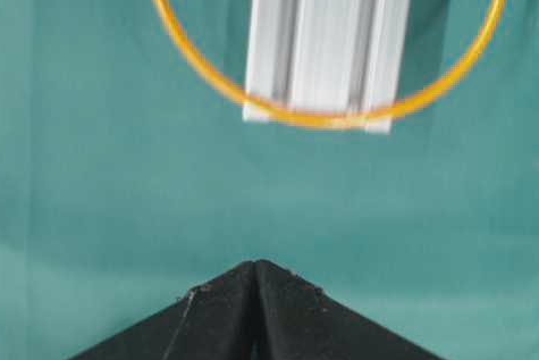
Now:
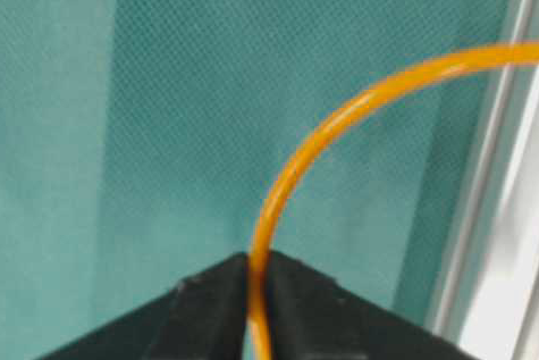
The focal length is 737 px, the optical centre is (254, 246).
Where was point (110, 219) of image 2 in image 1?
out of view
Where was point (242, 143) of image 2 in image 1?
out of view
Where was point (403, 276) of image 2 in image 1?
out of view
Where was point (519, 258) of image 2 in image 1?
out of view
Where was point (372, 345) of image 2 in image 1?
on the gripper
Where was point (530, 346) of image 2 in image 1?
out of view
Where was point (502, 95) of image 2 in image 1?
out of view
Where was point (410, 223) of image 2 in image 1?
out of view
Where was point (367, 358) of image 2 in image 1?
on the gripper
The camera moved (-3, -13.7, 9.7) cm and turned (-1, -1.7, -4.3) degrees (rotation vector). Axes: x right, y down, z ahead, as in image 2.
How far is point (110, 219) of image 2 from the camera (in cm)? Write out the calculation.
Match in image 1: out of view, so can't triangulate
Depth ≈ 19.8 cm
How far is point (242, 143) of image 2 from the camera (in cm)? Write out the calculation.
Match in image 1: out of view, so can't triangulate
Depth ≈ 19.0 cm
